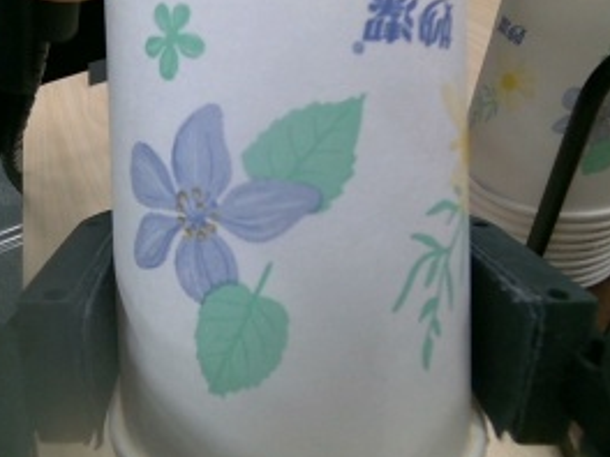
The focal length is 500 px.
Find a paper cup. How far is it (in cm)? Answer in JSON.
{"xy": [287, 40], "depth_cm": 5.0}
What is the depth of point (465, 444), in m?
0.06
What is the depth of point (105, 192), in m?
0.33
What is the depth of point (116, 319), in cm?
7.0
